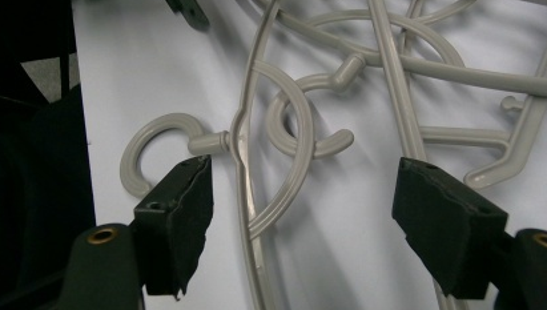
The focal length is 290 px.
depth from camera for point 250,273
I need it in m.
0.154
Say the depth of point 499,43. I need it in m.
0.210
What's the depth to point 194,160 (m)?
0.096
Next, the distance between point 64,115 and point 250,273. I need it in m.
0.275
